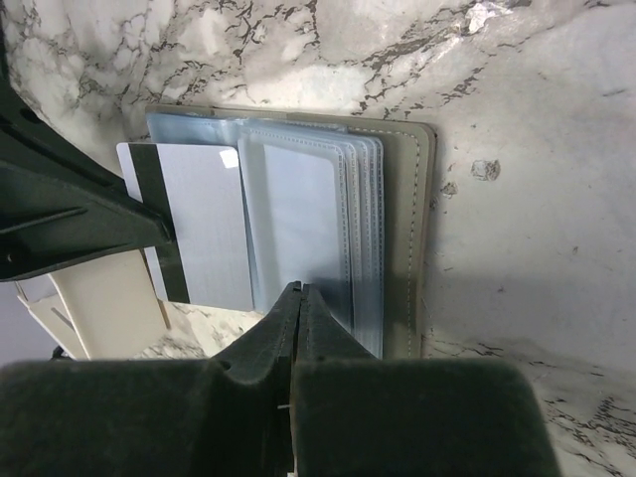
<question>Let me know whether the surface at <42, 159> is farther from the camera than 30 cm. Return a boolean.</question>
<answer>false</answer>
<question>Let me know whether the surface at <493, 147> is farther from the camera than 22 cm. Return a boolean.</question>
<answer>false</answer>
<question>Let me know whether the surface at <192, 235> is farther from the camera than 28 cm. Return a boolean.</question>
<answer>false</answer>
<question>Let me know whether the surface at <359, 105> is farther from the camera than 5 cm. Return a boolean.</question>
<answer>true</answer>
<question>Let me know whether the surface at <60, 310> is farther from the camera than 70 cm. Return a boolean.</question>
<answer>false</answer>
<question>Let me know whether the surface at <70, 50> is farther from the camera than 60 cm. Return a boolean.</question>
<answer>false</answer>
